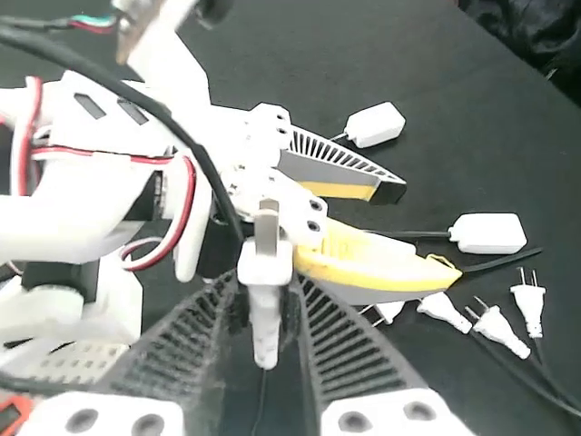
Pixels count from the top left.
[request] Please estimate how far the spot at column 513, row 120 lies from the spot at column 246, row 47. Answer in millimetres.
[reply] 290
[request] Please estimate how far the spot at column 474, row 26 lies from the spot at column 496, row 212. Answer in millimetres.
[reply] 256
[request] Please estimate how far the spot at column 371, row 357 lies from the spot at column 375, row 381. Answer in millimetres.
[reply] 7
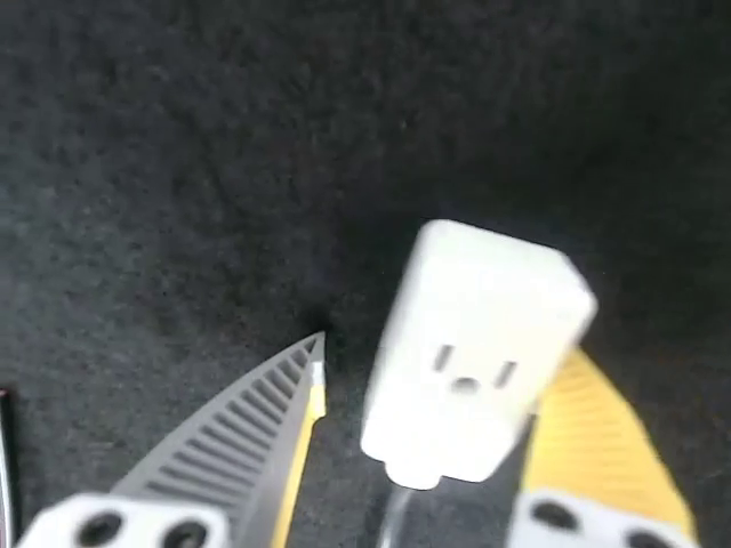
[request] Please estimate how far the spot at column 85, row 79 lies from the spot at column 380, row 282. Answer in millimetres.
[reply] 66
[request] Please estimate how far the spot at column 130, row 65 lies from the spot at column 90, row 56. Answer in millimetres.
[reply] 7
[request] Please estimate how far the spot at column 362, row 505 lies from the spot at column 523, row 79. Answer in millimetres.
[reply] 109
